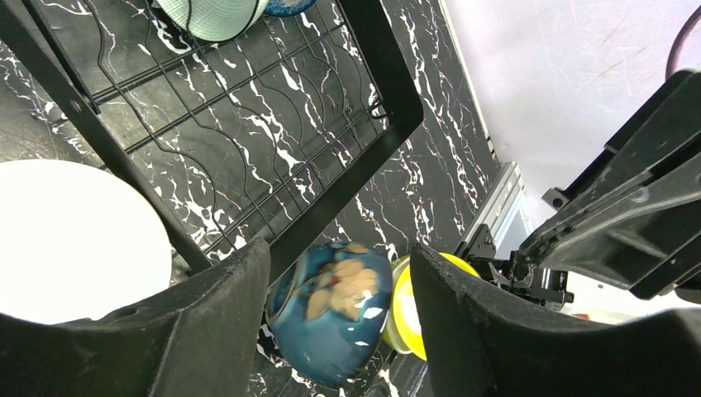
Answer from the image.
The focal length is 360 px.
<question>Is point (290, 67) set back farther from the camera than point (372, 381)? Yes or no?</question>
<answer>no</answer>
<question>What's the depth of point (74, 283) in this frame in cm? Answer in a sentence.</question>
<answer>The depth is 19.2 cm.</answer>
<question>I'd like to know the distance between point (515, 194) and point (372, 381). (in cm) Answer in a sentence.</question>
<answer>It comes to 50.9 cm.</answer>
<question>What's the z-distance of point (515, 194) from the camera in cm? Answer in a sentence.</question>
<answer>That's 74.5 cm.</answer>
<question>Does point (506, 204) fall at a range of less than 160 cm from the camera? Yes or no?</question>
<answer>yes</answer>
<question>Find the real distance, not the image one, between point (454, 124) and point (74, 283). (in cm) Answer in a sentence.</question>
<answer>They're about 53.6 cm apart.</answer>
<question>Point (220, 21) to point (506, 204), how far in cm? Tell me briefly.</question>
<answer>Approximately 62.7 cm.</answer>
